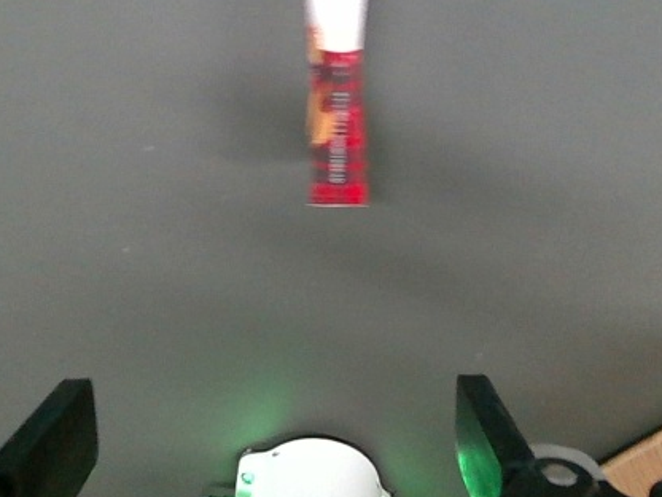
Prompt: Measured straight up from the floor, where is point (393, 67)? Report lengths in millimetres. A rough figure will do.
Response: 0 millimeters.

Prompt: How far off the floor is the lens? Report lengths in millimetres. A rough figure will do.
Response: 521 millimeters.

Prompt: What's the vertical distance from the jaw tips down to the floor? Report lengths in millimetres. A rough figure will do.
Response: 394 millimeters.

